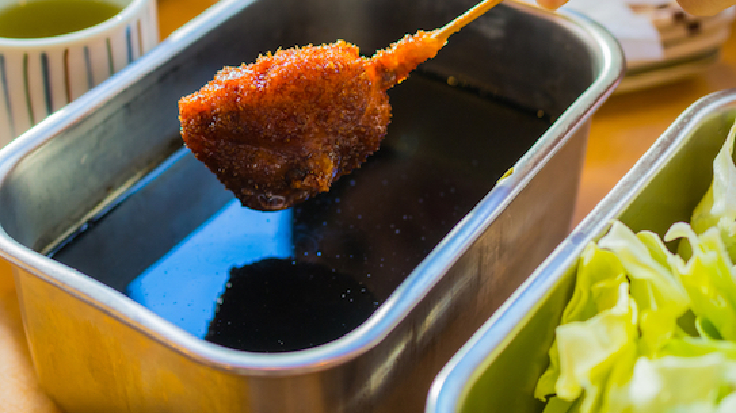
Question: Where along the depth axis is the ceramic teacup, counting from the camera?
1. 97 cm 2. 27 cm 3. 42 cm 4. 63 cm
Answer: 3. 42 cm

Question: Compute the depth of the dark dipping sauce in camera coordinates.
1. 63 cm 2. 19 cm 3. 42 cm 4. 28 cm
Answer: 3. 42 cm

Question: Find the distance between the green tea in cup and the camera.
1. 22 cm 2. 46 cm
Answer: 2. 46 cm

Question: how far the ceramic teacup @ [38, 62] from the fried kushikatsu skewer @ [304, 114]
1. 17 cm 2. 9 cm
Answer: 2. 9 cm

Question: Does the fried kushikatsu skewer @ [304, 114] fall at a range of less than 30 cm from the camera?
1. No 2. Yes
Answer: 1. No

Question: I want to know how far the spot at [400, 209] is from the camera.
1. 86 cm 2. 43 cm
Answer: 2. 43 cm

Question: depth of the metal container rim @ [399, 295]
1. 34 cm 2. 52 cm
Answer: 1. 34 cm

